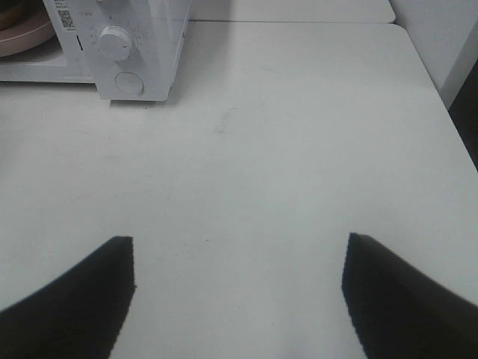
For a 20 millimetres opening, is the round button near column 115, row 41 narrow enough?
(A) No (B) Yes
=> A
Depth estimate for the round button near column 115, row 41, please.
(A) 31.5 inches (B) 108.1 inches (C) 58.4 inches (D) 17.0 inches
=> D
